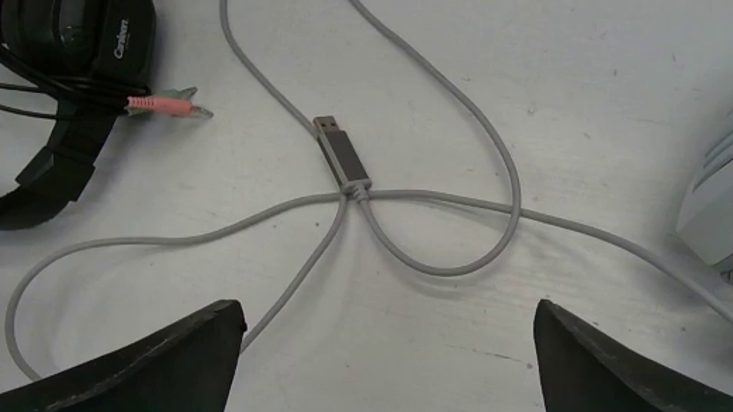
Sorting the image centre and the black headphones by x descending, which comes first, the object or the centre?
the centre
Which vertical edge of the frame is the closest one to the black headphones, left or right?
left
